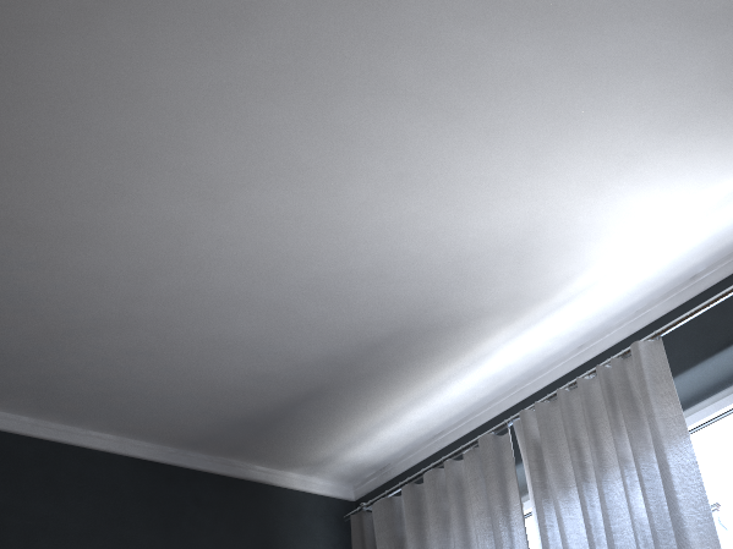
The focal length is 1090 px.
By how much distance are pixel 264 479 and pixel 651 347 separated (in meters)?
1.78

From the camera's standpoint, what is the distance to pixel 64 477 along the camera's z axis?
12.8 feet

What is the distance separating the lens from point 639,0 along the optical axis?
2.46 m

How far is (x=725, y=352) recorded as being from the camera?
3.33 meters

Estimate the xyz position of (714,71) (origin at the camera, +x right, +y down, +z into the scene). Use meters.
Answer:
(0.87, -0.51, 2.67)

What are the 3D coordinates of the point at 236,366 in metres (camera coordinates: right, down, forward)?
(-0.43, 0.31, 3.71)

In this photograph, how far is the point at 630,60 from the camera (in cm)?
262

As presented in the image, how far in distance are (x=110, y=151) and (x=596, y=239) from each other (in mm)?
1432

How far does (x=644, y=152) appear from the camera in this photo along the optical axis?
2.92 meters

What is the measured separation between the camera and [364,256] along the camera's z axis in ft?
10.6

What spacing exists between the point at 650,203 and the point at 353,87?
1017 millimetres

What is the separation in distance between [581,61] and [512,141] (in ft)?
1.04

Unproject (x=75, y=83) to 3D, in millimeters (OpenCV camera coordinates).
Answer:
(-669, -441, 2562)

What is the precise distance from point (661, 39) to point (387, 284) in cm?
119

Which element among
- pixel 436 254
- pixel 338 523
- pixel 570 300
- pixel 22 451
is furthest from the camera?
pixel 338 523

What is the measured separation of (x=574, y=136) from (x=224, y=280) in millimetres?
1133

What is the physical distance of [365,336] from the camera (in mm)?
3619

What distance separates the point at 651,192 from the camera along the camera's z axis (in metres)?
3.07

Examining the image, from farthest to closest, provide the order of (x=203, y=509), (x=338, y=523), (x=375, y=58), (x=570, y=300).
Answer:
(x=338, y=523), (x=203, y=509), (x=570, y=300), (x=375, y=58)

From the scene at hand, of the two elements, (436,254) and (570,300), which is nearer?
(436,254)

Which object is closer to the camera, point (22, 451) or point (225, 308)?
point (225, 308)

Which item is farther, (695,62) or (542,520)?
(542,520)

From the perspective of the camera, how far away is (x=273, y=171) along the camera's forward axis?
2.88 m
